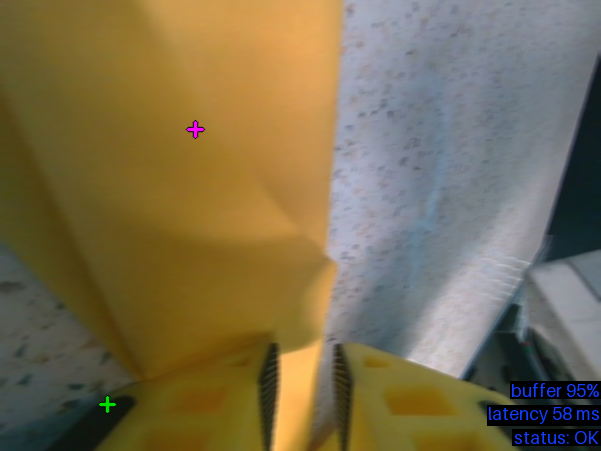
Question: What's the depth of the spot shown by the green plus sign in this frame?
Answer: around 61 millimeters

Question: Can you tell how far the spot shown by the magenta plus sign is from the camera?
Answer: around 63 millimeters

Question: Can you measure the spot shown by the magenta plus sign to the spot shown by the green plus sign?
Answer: around 49 millimeters

